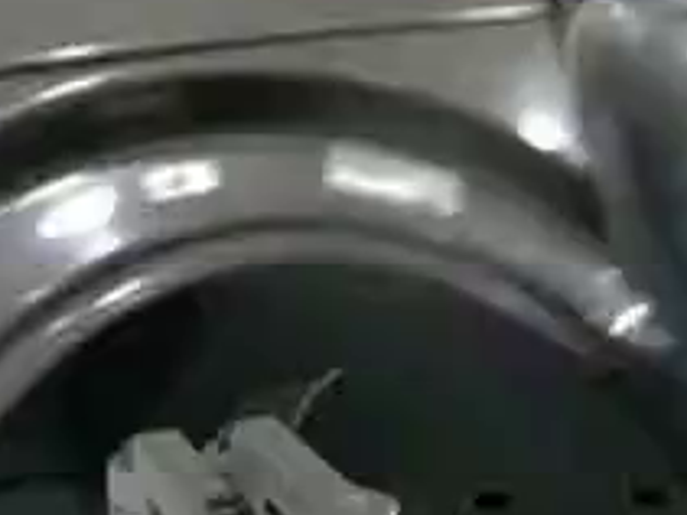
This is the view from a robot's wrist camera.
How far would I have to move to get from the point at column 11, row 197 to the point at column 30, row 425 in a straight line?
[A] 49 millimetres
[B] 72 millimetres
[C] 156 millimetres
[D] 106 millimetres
D
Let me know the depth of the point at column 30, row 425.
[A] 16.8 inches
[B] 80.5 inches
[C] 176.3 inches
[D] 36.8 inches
A
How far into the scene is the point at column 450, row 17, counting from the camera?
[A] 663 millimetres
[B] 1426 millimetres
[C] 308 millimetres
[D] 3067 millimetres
A
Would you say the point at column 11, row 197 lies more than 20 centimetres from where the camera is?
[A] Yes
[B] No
A
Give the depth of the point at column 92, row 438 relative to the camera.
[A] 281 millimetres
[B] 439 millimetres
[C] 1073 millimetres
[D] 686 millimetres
B
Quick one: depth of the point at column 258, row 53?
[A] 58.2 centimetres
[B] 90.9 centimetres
A
